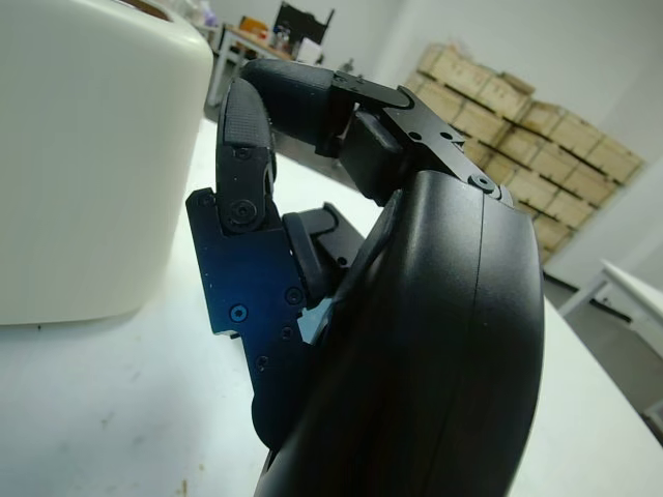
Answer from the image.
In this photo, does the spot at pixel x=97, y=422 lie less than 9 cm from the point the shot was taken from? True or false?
false

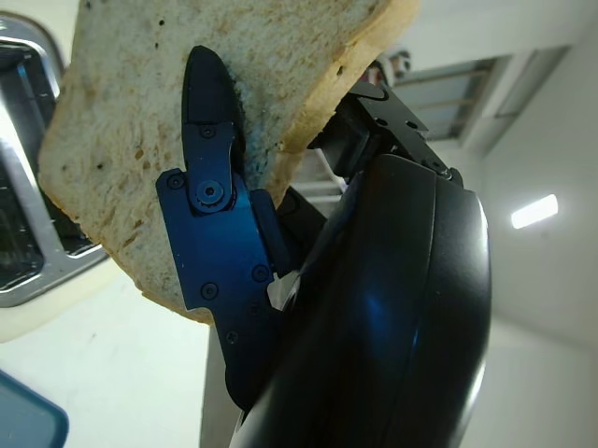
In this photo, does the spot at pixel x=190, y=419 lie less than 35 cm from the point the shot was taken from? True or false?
false

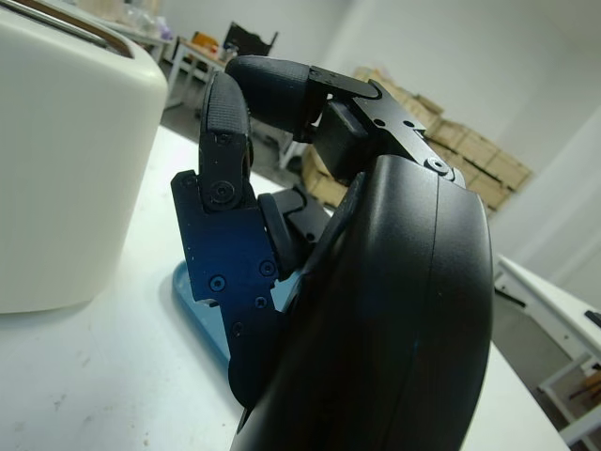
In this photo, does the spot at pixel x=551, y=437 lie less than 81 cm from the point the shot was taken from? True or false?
true

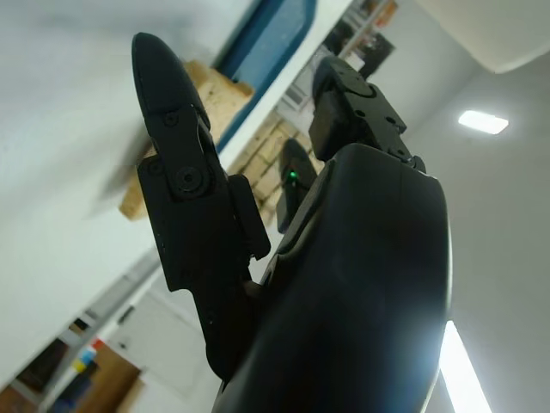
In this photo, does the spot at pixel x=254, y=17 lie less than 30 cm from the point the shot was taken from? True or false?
true

